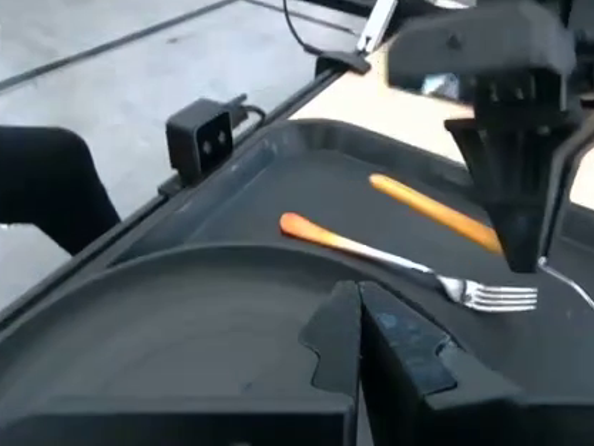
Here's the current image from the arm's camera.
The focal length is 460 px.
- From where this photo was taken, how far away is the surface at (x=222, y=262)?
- 10.4 inches
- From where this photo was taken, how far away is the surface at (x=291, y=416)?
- 1.4 inches
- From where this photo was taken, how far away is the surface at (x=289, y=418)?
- 1.4 inches
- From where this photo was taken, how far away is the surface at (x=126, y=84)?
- 85.1 inches
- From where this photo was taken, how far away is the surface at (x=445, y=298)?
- 11.5 inches
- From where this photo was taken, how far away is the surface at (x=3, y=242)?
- 49.2 inches
